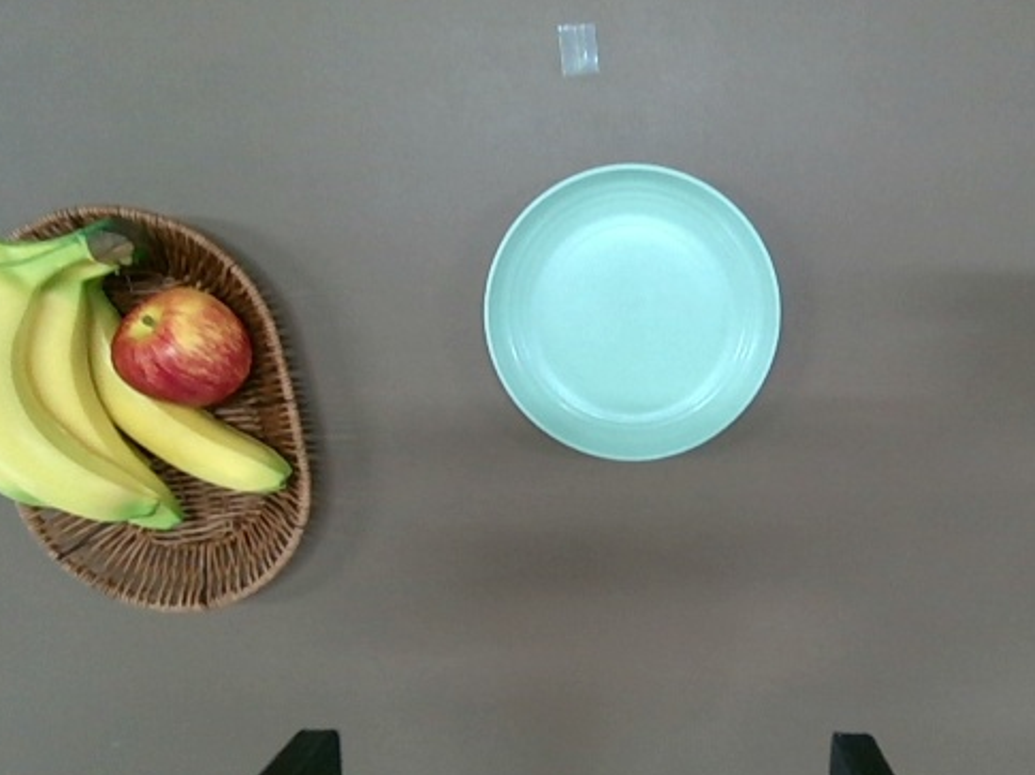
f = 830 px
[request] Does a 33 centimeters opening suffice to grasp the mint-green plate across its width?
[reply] yep
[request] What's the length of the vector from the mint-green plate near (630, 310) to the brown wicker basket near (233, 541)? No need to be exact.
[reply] approx. 33 centimeters
